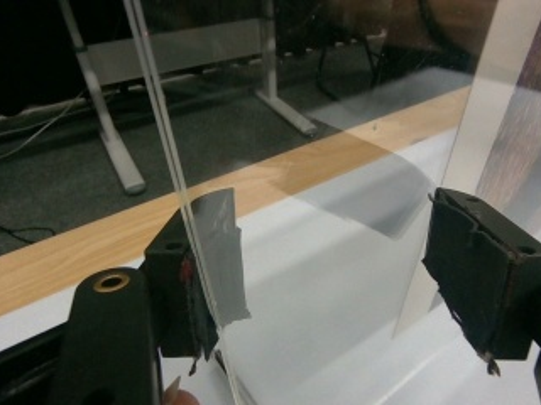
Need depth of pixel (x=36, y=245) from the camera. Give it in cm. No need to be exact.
around 29 cm
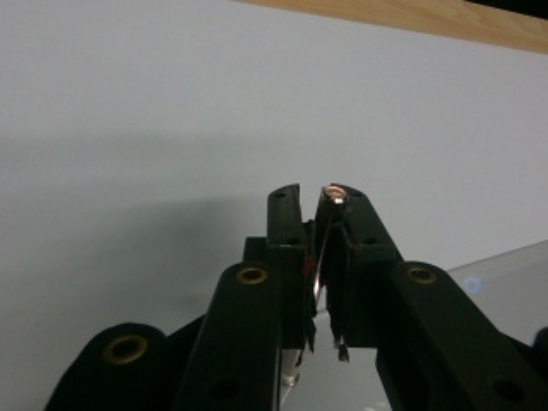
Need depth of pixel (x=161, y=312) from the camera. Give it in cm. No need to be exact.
around 11 cm
